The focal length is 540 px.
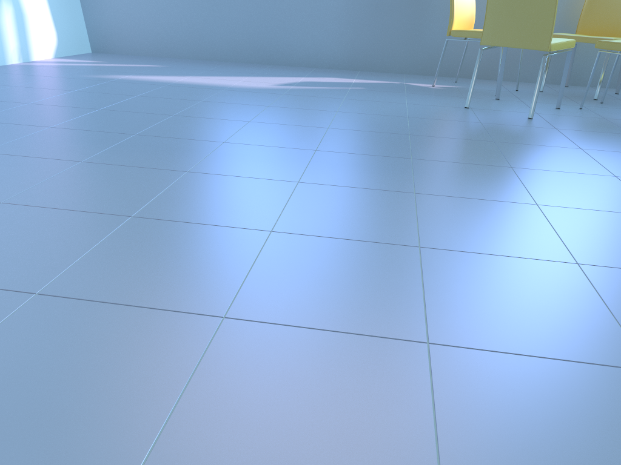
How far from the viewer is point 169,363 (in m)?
0.82

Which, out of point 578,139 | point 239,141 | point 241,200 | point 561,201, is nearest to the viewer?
point 241,200

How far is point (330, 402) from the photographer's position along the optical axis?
76 cm

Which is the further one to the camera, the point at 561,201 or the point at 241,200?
the point at 561,201

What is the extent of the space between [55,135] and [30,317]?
51.4 inches

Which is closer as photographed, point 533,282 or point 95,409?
point 95,409

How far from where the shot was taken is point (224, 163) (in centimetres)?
179

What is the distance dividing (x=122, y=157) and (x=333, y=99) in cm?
153

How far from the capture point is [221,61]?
4419mm

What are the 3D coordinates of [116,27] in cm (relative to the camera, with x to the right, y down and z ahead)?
(-160, -169, 444)

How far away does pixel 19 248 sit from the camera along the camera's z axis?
1.14m

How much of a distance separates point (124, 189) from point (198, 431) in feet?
3.21

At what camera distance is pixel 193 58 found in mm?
4443

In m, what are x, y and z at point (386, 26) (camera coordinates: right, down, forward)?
(0.58, -1.59, 4.13)

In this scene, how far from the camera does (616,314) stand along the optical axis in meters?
1.02

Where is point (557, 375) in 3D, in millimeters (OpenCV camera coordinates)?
(385, 223, 838)

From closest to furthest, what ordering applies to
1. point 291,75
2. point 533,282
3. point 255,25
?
point 533,282, point 291,75, point 255,25

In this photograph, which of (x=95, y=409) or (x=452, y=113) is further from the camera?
(x=452, y=113)

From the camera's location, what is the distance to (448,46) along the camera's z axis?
4.12 meters

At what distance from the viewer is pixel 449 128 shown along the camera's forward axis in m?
2.47

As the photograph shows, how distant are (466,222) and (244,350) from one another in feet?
2.57

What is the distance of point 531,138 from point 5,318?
214cm

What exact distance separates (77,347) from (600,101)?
3.58m
